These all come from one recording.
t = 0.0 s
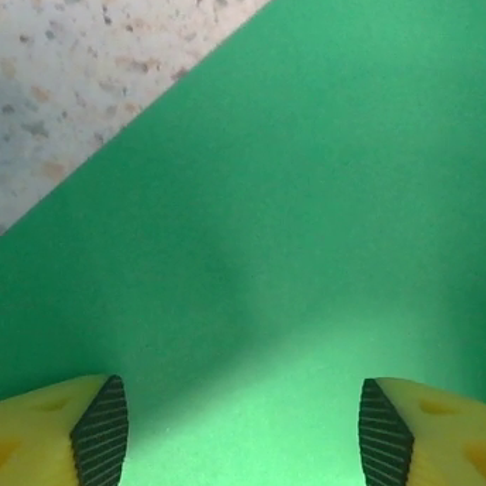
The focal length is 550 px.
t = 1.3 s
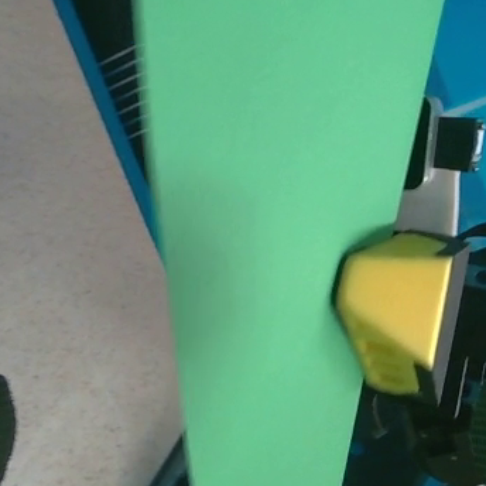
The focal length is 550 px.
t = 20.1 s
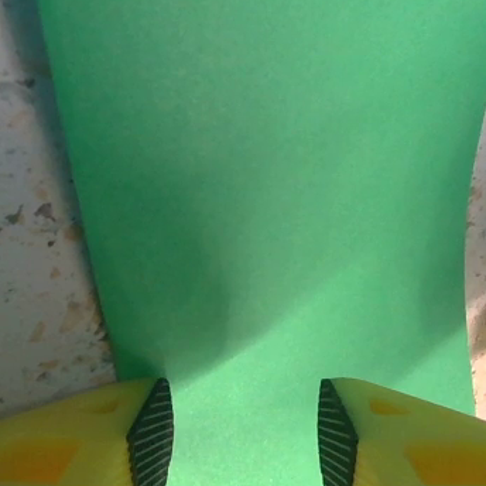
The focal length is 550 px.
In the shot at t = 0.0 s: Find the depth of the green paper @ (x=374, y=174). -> That's 0.114 m.
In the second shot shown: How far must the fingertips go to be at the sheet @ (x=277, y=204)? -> About 0.046 m.
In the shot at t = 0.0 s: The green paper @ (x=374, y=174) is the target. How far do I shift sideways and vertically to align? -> Shift it 0.027 m right and 0.026 m up.
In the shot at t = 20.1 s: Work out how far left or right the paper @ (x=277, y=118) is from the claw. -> I'd say 0.005 m right.
